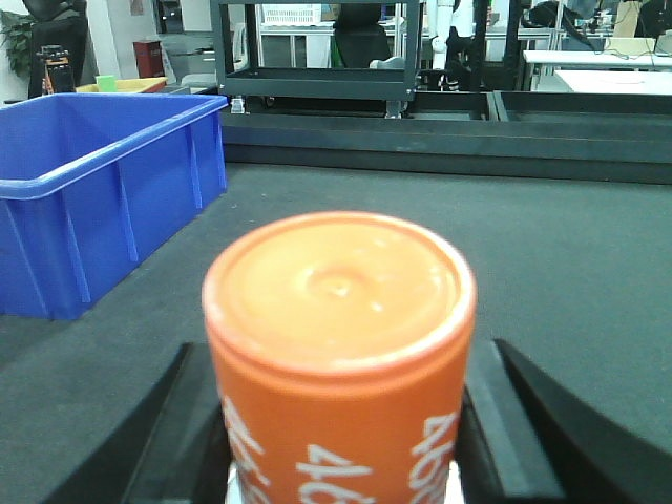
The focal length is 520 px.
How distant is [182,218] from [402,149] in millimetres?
457

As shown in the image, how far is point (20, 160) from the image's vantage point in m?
0.874

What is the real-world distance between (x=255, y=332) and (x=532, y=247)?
2.357 ft

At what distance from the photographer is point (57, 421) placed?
455 mm

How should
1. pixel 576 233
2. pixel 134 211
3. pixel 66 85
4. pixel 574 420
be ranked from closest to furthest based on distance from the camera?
pixel 574 420 → pixel 134 211 → pixel 576 233 → pixel 66 85

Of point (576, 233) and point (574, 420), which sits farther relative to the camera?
point (576, 233)

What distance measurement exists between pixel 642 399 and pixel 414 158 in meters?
0.650

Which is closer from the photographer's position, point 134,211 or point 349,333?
point 349,333

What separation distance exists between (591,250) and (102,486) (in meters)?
0.762

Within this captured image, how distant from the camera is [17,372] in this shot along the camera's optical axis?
51.5 centimetres

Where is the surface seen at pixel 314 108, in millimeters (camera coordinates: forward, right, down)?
(1831, -78, -445)

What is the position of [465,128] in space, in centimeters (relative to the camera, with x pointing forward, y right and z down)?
(104.9, 25.9, -21.5)

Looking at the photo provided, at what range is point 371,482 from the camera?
86mm

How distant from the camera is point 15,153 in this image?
86.5 centimetres

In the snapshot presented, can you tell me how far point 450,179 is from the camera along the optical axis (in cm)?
100.3

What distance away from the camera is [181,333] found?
0.569 metres

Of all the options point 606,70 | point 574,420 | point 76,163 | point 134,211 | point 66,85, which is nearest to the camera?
point 574,420

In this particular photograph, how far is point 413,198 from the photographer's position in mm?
913

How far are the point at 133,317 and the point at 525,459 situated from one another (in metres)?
0.582

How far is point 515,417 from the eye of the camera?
3.48 inches

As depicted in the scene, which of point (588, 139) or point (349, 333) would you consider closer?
point (349, 333)

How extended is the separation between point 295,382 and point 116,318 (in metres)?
0.581

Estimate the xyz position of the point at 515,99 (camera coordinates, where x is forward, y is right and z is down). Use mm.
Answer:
(1811, 616, -471)
